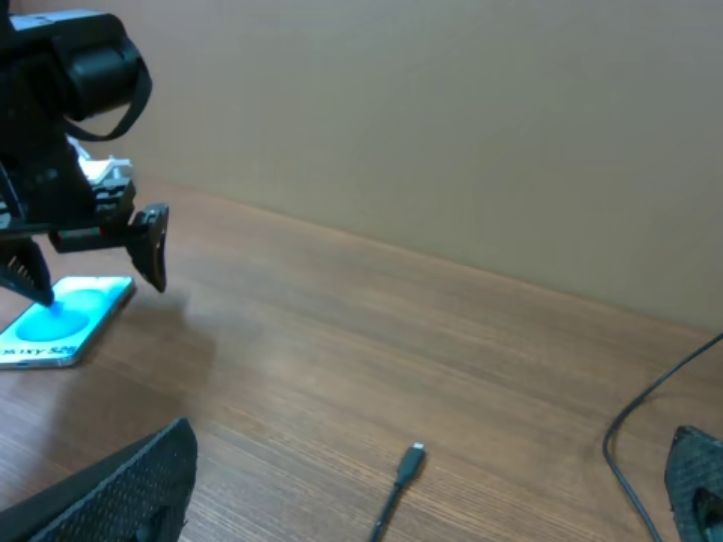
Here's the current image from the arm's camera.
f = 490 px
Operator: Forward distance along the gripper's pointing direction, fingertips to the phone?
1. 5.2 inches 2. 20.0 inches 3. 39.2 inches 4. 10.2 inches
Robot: 4
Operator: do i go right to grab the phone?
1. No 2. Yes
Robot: 1
